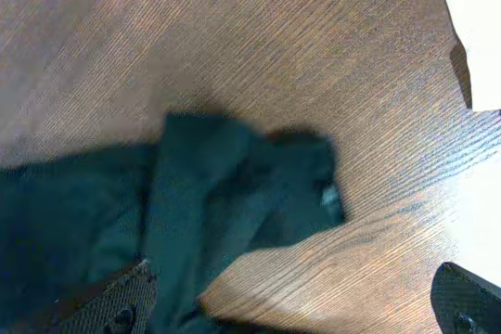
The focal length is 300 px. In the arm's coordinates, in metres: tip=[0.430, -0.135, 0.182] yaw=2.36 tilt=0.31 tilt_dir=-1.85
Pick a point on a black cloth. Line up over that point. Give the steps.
Black cloth: at (208, 196)
Where the gripper would land: (326, 172)
Error right in the picture ≈ -0.116 m
Error up in the picture ≈ -0.028 m
Picture right, in the arm's axes = (cos(yaw), sin(yaw)) = (cos(2.36), sin(2.36)) = (-0.710, 0.704)
Picture up, in the arm's axes = (-sin(yaw), cos(yaw)) = (-0.704, -0.710)
Move = error right * picture right + error up * picture up = -0.116 * (-0.710, 0.704) + (-0.028) * (-0.704, -0.710) = (0.102, -0.062) m
New position = tip + move = (0.430, -0.135) + (0.102, -0.062) = (0.532, -0.197) m
Length of the move = sqrt(0.102^2 + (-0.062)^2) = 0.119 m
Lined up before moving (within 0.02 m)? 0.119 >= 0.02, so no
